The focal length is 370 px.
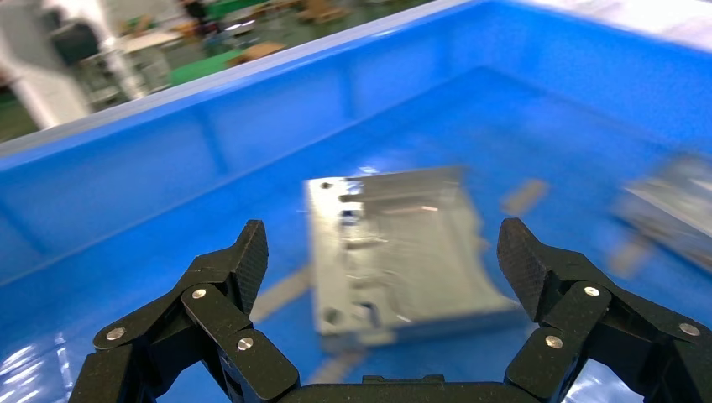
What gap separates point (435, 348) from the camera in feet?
0.666

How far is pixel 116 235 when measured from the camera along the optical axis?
276 millimetres

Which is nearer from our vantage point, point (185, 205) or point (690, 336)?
point (690, 336)

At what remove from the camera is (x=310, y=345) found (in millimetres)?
209

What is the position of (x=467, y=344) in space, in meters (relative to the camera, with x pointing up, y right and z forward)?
(-0.078, 0.062, 0.204)

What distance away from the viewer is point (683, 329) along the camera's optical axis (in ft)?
0.295

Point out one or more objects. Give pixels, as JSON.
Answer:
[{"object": "blue tray", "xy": [169, 159]}]

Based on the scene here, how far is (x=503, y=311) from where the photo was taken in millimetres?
200

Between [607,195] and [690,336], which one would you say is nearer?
[690,336]

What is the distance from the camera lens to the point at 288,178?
1.034ft

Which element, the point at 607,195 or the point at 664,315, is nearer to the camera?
the point at 664,315

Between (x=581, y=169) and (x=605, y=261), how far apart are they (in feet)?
0.313

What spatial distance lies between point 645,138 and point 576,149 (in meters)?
0.066

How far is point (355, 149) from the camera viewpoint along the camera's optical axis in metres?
0.338

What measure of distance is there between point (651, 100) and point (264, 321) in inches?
14.46

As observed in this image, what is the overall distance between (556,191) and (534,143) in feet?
0.210

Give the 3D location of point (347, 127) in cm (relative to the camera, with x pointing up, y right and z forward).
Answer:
(7.8, -1.0, 36.0)

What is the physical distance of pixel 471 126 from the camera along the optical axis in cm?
35.5
